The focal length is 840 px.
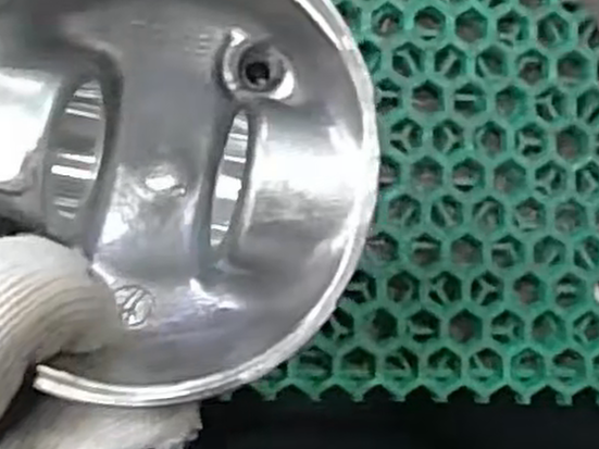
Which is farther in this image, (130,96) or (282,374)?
(282,374)

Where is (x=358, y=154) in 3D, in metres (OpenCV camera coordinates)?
(0.011, -0.013, 0.160)

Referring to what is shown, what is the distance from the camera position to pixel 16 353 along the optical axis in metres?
0.14

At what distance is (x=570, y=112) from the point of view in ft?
0.78

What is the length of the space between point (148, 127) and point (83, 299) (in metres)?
0.05

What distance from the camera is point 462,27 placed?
0.784 feet

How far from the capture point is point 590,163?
9.40 inches

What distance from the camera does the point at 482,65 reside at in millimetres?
238

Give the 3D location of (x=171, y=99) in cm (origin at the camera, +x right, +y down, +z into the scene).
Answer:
(-3.0, -2.9, 19.4)

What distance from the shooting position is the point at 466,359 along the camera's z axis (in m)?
0.23

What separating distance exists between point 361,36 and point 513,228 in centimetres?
6.8

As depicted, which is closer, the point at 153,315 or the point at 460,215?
the point at 153,315

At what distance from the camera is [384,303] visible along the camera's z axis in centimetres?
23.1

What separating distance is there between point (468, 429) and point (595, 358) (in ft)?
0.57

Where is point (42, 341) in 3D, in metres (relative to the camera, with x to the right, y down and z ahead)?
(-0.043, 0.020, 0.144)

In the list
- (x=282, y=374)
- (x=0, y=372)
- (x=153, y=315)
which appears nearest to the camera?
(x=0, y=372)

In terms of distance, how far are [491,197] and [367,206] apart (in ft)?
0.28

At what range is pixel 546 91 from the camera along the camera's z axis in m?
0.24

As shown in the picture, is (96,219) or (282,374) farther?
(282,374)

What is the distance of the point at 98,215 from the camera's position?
19.2cm

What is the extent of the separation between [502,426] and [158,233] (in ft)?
0.86

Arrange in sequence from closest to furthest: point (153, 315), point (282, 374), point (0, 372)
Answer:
point (0, 372) → point (153, 315) → point (282, 374)
